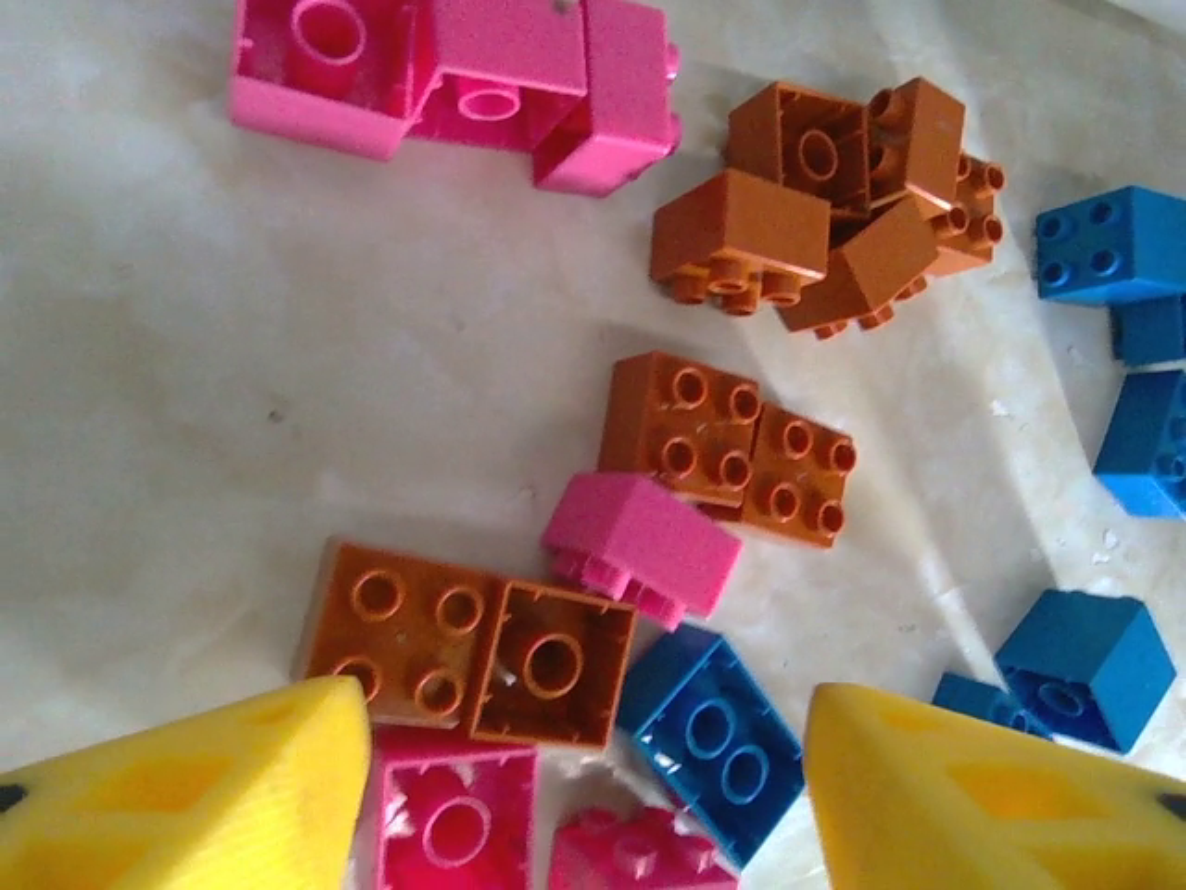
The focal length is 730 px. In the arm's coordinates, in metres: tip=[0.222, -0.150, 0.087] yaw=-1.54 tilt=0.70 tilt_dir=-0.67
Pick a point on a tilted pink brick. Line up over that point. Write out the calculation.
Tilted pink brick: pixel (640, 538)
Going straight down, the gripper lands at: (452, 640)
Offset right in the picture ≈ 0.037 m
Offset up in the picture ≈ 0.020 m
Picture right, in the arm's axes = (cos(yaw), sin(yaw)) = (cos(-1.54), sin(-1.54)) = (0.031, -1.000)
Picture up, in the arm's axes = (-sin(yaw), cos(yaw)) = (1.000, 0.031)
Move = offset right · picture right + offset up · picture up = 0.037 · (0.031, -1.000) + 0.020 · (1.000, 0.031) = (0.021, -0.036) m
Goal = tip + move = (0.222, -0.150) + (0.021, -0.036) = (0.243, -0.186) m
Length of the move = √(0.021² + (-0.036)²) = 0.042 m
Lined up before the move (within 0.02 m)? 0.042 ≥ 0.02, so no
